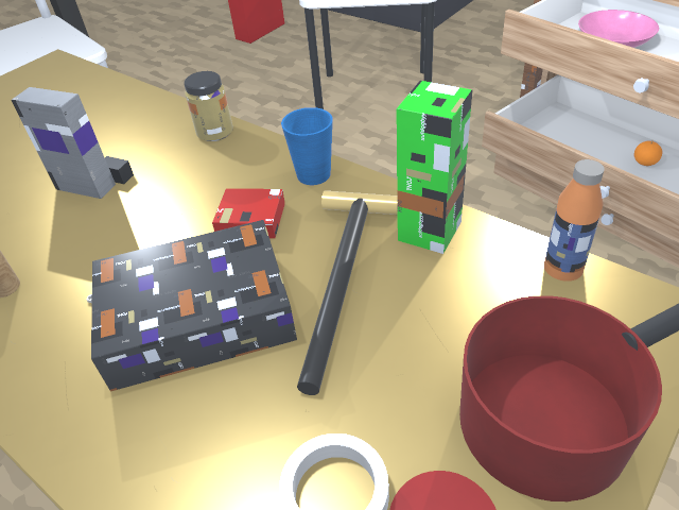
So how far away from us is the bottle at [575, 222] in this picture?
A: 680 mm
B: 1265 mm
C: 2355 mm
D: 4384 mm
A
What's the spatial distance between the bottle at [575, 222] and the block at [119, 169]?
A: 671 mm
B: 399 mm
A
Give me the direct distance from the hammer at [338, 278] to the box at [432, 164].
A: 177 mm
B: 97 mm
A
